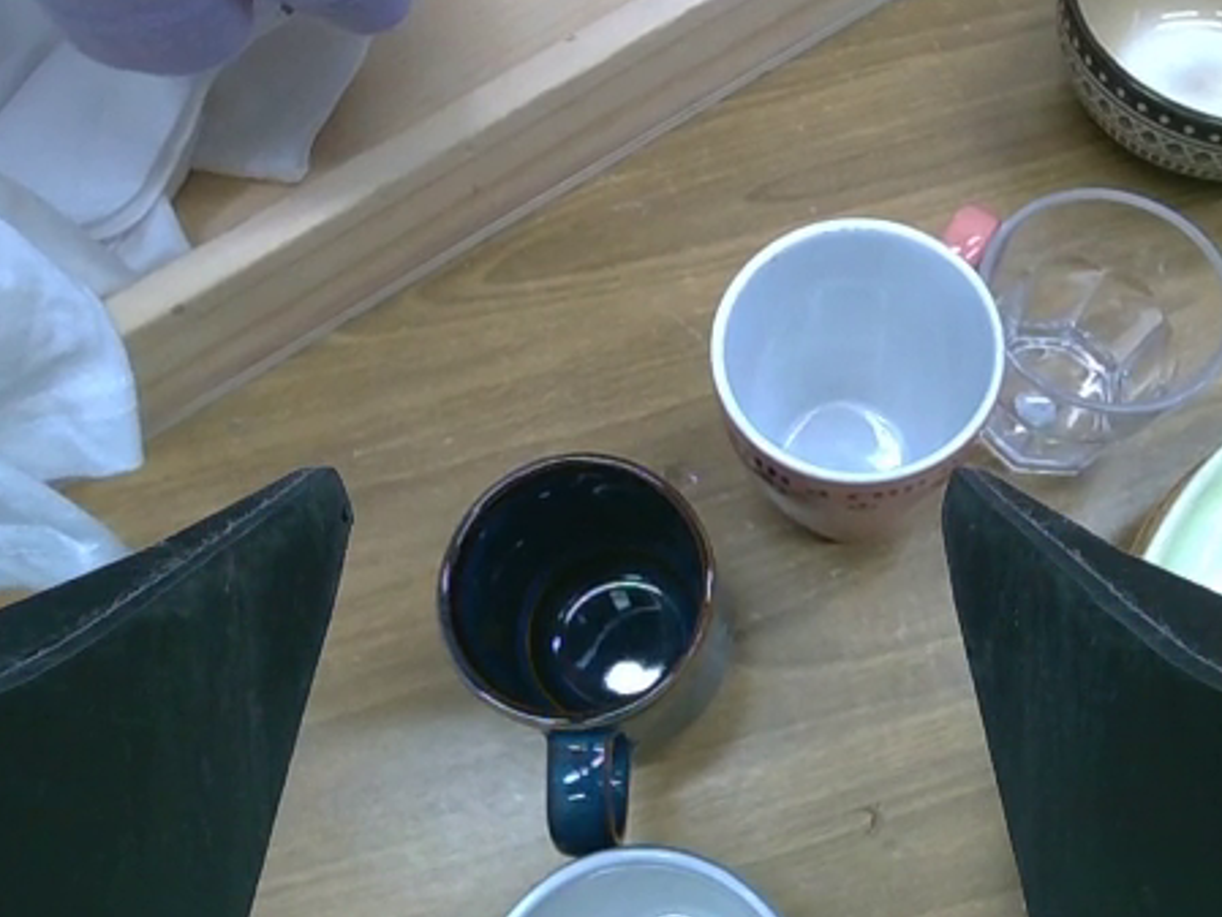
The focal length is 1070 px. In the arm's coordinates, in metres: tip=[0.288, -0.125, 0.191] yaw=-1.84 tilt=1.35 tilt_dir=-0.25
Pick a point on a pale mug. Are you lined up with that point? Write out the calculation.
Pale mug: at (858, 365)
Spot straight below the gripper: (701, 658)
Offset right in the image ≈ 0.044 m
Offset up in the image ≈ 0.090 m
Image right, in the arm's axes = (cos(yaw), sin(yaw)) = (cos(-1.84), sin(-1.84)) = (-0.266, -0.964)
Image up, in the arm's axes = (-sin(yaw), cos(yaw)) = (0.964, -0.266)
Move = offset right · image right + offset up · image up = 0.044 · (-0.266, -0.964) + 0.090 · (0.964, -0.266) = (0.075, -0.066) m
Goal = tip + move = (0.288, -0.125) + (0.075, -0.066) = (0.363, -0.191) m
Distance to move = √(0.075² + (-0.066)²) = 0.100 m
Lined up (within 0.02 m)? 0.100 ≥ 0.02, so no
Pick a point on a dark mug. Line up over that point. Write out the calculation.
Dark mug: at (581, 597)
Spot straight below the gripper: (701, 658)
Offset right in the image ≈ -0.038 m
Offset up in the image ≈ 0.029 m
Image right, in the arm's axes = (cos(yaw), sin(yaw)) = (cos(-1.84), sin(-1.84)) = (-0.266, -0.964)
Image up, in the arm's axes = (-sin(yaw), cos(yaw)) = (0.964, -0.266)
Move = offset right · image right + offset up · image up = -0.038 · (-0.266, -0.964) + 0.029 · (0.964, -0.266) = (0.038, 0.029) m
Goal = tip + move = (0.288, -0.125) + (0.038, 0.029) = (0.326, -0.096) m
Distance to move = √(0.038² + 0.029²) = 0.048 m
Lined up before the move (within 0.02 m)? 0.048 ≥ 0.02, so no
